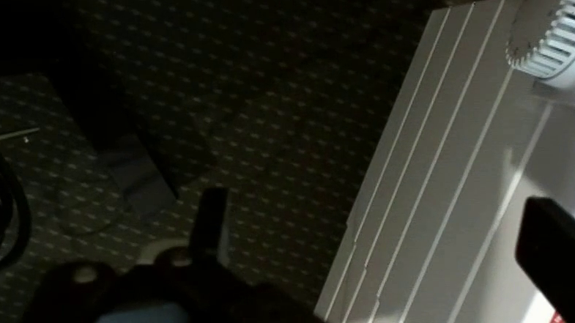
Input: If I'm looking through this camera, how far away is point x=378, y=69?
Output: about 85.9 cm
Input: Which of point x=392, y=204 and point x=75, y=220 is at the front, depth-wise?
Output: point x=392, y=204
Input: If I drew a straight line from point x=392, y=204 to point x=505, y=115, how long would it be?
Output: about 20.9 cm
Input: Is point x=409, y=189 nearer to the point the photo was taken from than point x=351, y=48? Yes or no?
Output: yes
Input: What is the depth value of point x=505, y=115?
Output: about 41.1 cm
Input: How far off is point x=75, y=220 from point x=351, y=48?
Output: about 55.2 cm
